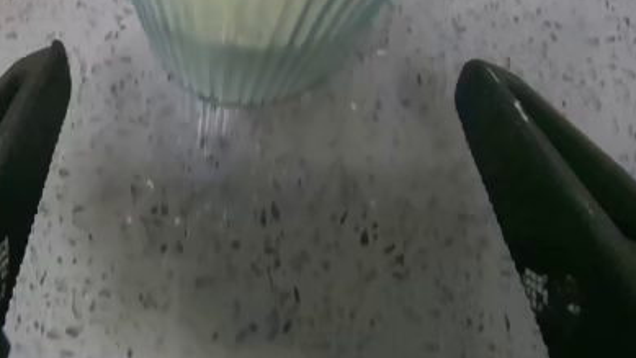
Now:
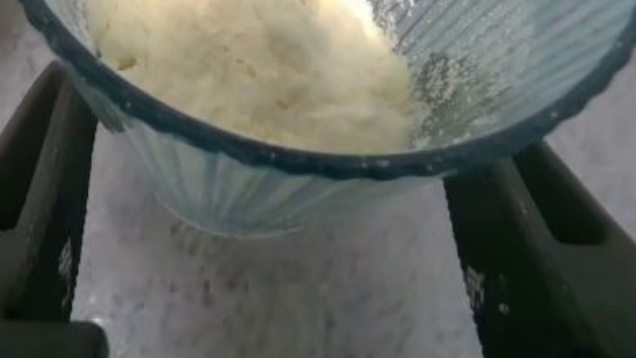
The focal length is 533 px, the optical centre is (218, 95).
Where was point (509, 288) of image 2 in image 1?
on the gripper
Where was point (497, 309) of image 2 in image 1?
on the gripper
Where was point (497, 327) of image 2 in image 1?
on the gripper
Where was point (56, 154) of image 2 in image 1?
on the gripper
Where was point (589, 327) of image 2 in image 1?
on the gripper
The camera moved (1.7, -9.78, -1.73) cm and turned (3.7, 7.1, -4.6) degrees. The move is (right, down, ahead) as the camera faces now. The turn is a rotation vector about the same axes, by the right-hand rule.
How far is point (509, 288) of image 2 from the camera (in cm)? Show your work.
Same point in image 1: it moves with the camera, so can't triangulate
Depth ≈ 8.5 cm
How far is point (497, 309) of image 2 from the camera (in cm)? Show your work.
Same point in image 1: it moves with the camera, so can't triangulate
Depth ≈ 8.8 cm
